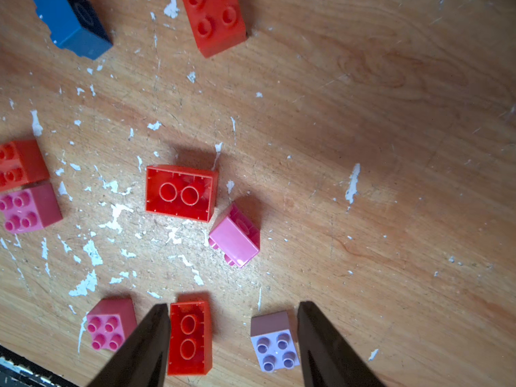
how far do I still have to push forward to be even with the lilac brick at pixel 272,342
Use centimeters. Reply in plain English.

The along-axis distance from the fingertips to the lilac brick at pixel 272,342 works out to 4.7 centimeters.

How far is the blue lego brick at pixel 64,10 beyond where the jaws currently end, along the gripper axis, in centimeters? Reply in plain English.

The blue lego brick at pixel 64,10 lies ahead of the gripper tips, along the gripper axis, by 10.5 centimeters.

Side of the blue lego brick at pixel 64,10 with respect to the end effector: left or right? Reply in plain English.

From the hand's current position, the blue lego brick at pixel 64,10 is to the left.

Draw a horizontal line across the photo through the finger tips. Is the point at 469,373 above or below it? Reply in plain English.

In the photo, the point at 469,373 is below the finger tips.

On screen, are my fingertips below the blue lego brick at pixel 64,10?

Yes.

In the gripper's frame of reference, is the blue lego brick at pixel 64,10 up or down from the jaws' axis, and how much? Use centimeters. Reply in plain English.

The up/down move of the end effector in its own frame that lines it up with the blue lego brick at pixel 64,10 is 11.4 centimeters up.

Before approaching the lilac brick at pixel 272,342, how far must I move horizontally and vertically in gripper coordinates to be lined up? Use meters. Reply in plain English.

The sideways and vertical offset from the gripper's axis to the lilac brick at pixel 272,342 is 0.030 meters to the right and 0.097 meters down.

